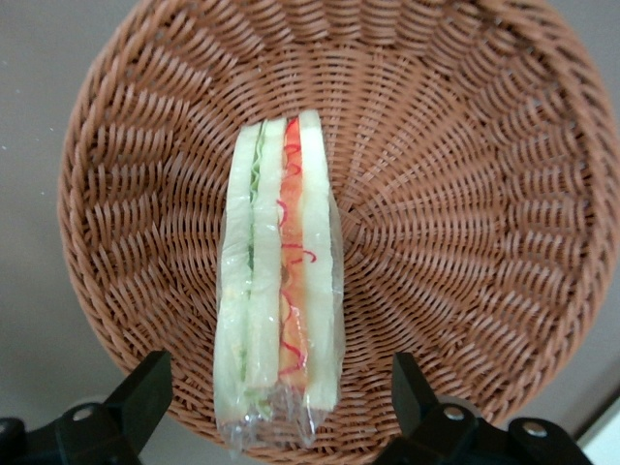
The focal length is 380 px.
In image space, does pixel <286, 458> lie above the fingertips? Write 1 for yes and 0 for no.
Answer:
0
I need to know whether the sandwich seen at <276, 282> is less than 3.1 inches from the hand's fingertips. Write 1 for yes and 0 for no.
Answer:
1
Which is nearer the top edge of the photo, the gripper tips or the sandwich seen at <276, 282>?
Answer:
the sandwich seen at <276, 282>
